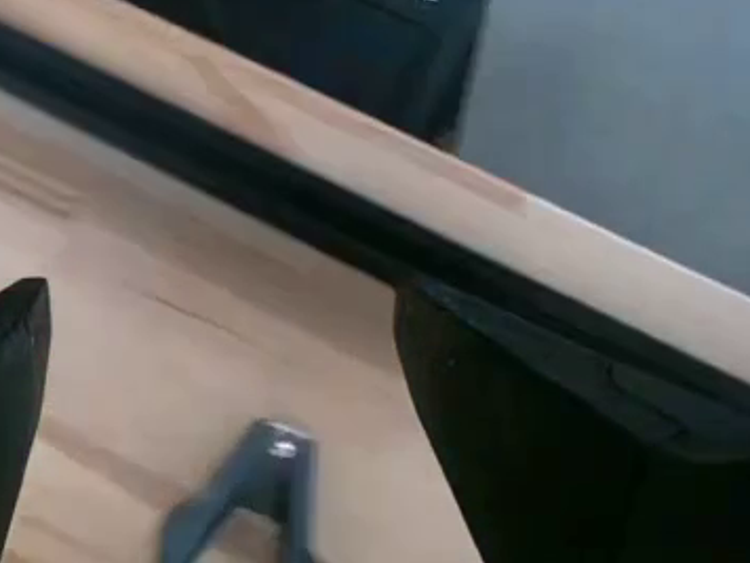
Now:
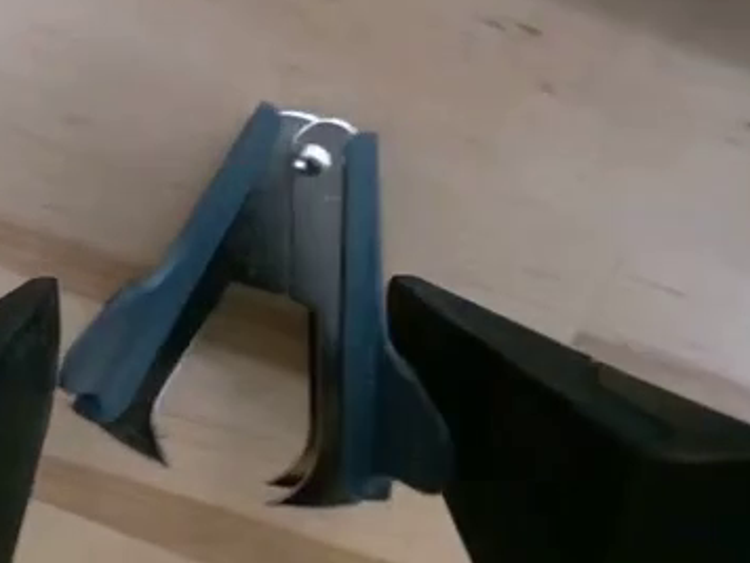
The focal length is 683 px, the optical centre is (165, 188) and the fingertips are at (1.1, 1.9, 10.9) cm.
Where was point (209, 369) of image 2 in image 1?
[221, 556]
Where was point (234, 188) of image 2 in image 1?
[243, 459]
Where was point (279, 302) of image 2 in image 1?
[262, 522]
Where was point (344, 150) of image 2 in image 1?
[298, 447]
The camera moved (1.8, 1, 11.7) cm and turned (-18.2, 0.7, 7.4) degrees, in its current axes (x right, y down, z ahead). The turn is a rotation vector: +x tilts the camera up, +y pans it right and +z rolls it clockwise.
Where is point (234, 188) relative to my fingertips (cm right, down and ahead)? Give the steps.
Same point in image 1: (243, 459)
Lens distortion: small
Corrected for the turn = (243, 459) rotated by (18.2, -0.7, -7.4) degrees = (248, 219)
Disparity in y = 219 - 188 = 31 px
Pixels from centre = 219 - 188 = 31 px
Depth = (focal length × move down - pixels from centre × move ahead) / disparity = (683 × 1 - 31 × 11.7) / 31 = (683 - 362.7) / 31 = 320.3 / 31 = 10.3 cm
Right of the camera = (x - centre x) × depth / focal length = (234 - 165) × 10.3 / 683 = 1.0 cm
Down from the camera = (y - centre y) × depth / focal length = (188 - 188) × 10.3 / 683 = 0.0 cm
Offset = (right, down, depth) - fingertips = (1.0, 0.0, 10.3) - (1.1, 1.9, 10.9) = (-0.1, -1.9, -0.6) cm
Would closing now pinch that exact spot? no
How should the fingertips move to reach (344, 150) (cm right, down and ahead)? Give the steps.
Same point in image 1: (298, 447)
Lens distortion: small
Corrected for the turn = (298, 447) rotated by (18.2, -0.7, -7.4) degrees = (298, 202)
Disparity in y = 202 - 150 = 52 px
Pixels from centre = 202 - 188 = 14 px
Depth = (focal length × move down - pixels from centre × move ahead) / disparity = (683 × 1 - 14 × 11.7) / 52 = (683 - 163.8) / 52 = 519.2 / 52 = 10.0 cm
Right of the camera = (x - centre x) × depth / focal length = (344 - 165) × 10.0 / 683 = 2.6 cm
Down from the camera = (y - centre y) × depth / focal length = (150 - 188) × 10.0 / 683 = -0.6 cm
Offset = (right, down, depth) - fingertips = (2.6, -0.6, 10.0) - (1.1, 1.9, 10.9) = (1.5, -2.5, -0.9) cm
Would closing now pinch that exact spot? no
